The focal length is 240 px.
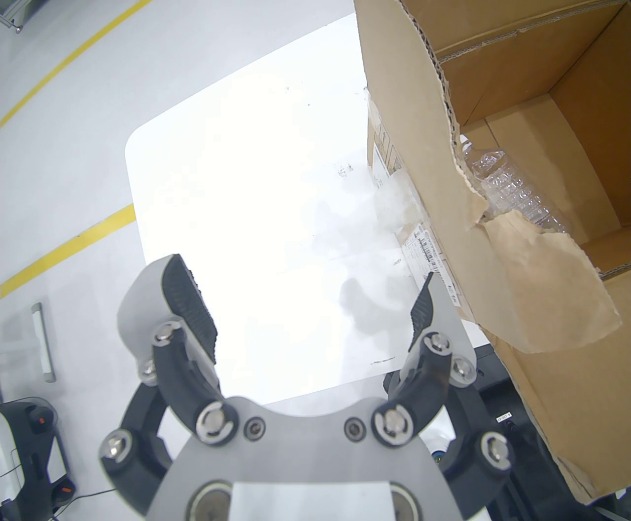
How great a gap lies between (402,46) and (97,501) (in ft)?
6.850

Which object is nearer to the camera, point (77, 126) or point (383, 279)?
point (383, 279)

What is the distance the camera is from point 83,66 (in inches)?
55.89

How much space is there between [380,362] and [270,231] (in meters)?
0.267

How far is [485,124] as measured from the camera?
1.088 feet

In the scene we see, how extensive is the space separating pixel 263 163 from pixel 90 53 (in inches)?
83.89

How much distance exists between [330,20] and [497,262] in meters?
1.520

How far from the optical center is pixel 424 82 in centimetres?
9.6

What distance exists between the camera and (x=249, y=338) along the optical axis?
0.389 m

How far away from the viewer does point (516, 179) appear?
0.278m

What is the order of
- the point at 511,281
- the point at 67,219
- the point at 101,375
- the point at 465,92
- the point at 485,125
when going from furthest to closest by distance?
the point at 67,219, the point at 101,375, the point at 485,125, the point at 465,92, the point at 511,281

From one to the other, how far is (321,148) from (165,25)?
5.789 feet

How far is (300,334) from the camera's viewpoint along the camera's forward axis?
0.373 metres

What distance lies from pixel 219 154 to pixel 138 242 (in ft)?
3.379

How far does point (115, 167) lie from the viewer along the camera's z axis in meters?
1.262

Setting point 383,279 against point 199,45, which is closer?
point 383,279

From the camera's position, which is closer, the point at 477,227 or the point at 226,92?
the point at 477,227

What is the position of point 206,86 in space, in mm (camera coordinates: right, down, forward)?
(-524, -918, 1181)

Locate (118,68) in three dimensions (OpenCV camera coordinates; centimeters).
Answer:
(-117.3, -120.2, 133.8)

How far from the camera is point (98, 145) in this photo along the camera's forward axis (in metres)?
1.308

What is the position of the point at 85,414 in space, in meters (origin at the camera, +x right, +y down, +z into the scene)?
(-1.203, 0.820, 1.168)

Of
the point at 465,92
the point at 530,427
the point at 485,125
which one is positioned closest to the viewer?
the point at 465,92

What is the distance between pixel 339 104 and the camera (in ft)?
1.270
